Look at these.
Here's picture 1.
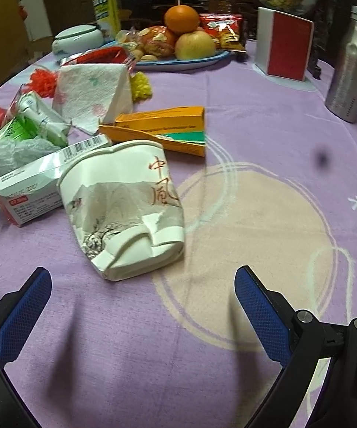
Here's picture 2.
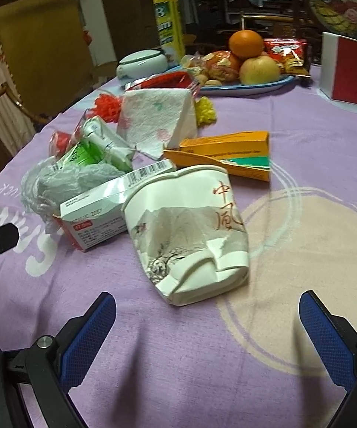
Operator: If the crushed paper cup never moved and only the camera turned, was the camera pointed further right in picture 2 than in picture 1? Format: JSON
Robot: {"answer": "no"}
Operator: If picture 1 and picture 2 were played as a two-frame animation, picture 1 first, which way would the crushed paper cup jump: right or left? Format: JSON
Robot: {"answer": "right"}
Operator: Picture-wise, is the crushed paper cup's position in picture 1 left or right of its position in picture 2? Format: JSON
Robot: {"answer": "left"}
